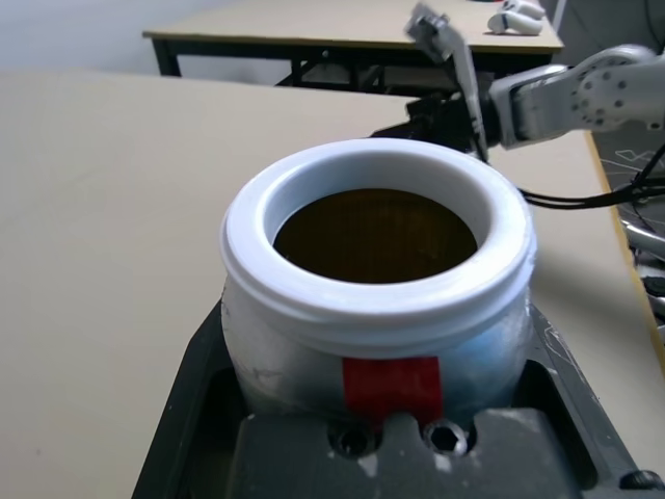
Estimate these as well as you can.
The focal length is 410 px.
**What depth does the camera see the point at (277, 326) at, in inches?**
I'd say 2.5 inches.

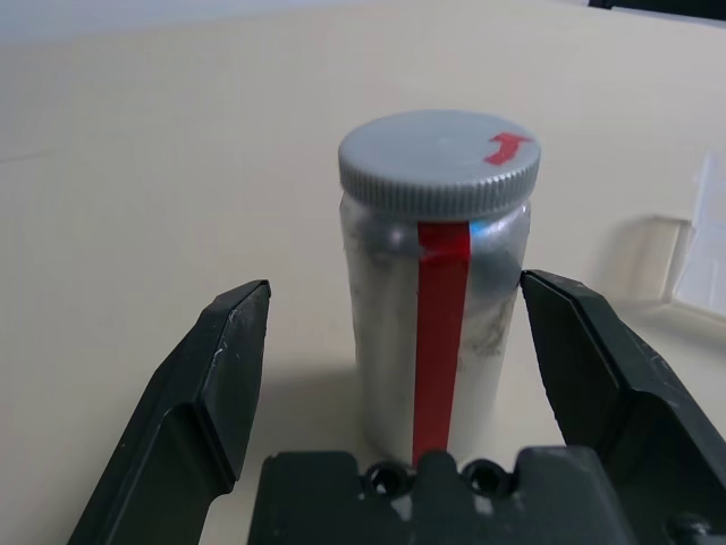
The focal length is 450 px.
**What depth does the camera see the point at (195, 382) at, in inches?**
I'd say 3.2 inches.

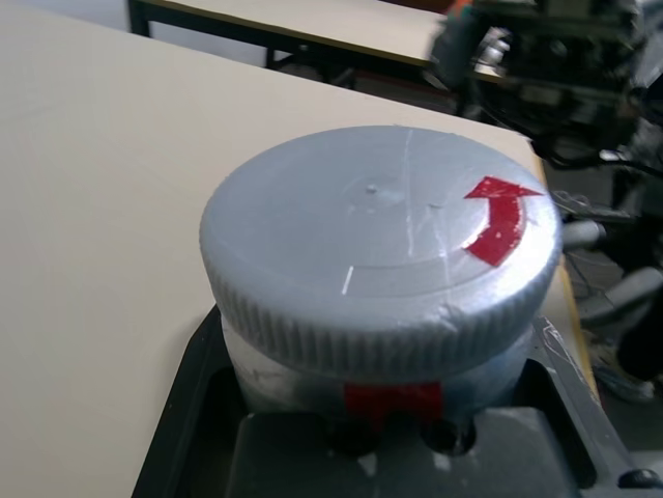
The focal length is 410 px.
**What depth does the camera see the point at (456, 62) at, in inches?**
I'd say 9.6 inches.

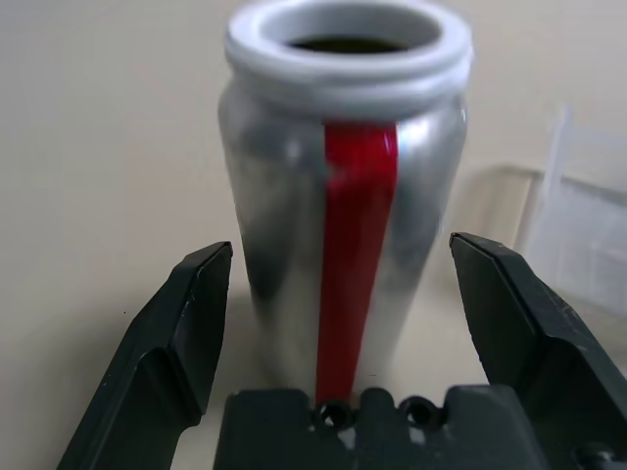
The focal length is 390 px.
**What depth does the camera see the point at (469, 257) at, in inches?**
I'd say 4.3 inches.

